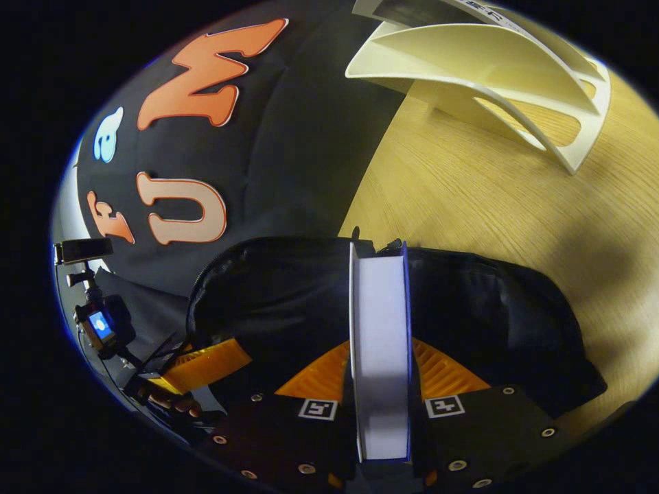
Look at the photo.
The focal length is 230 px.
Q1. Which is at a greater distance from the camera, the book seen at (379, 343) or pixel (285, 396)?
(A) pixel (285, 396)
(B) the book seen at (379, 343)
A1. (B)

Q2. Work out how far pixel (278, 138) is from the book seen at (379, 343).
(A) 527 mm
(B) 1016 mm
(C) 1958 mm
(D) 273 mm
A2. (A)

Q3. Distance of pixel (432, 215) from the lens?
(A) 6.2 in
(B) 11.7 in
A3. (B)

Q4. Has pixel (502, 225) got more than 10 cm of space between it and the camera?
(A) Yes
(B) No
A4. (A)

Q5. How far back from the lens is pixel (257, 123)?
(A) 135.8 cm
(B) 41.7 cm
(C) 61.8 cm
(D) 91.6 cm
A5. (B)

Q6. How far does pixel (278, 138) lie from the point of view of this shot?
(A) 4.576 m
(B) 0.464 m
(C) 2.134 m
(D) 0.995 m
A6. (B)

